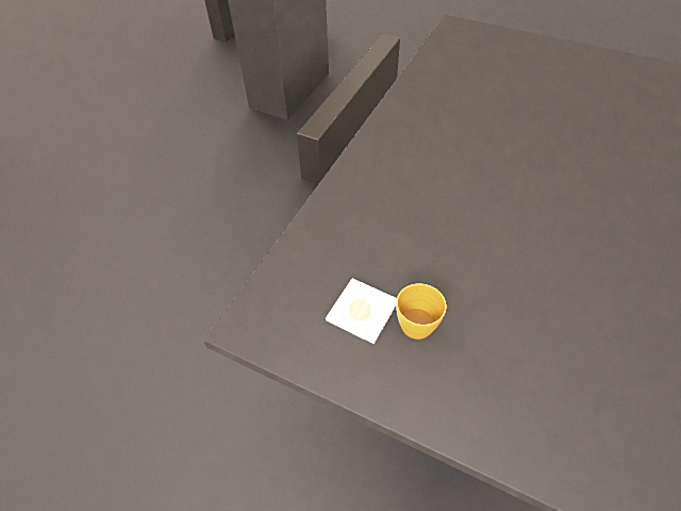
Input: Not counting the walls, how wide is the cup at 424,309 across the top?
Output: 72 millimetres.
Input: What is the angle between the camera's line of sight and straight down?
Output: 38 deg.
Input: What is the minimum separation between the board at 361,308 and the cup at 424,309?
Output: 17 millimetres.
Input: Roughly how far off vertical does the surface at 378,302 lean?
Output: 90 deg.
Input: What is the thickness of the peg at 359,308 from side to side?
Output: 35 millimetres.
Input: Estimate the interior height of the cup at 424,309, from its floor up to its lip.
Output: 56 millimetres.
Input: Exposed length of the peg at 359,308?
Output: 12 millimetres.
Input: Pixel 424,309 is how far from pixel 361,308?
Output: 104 millimetres.
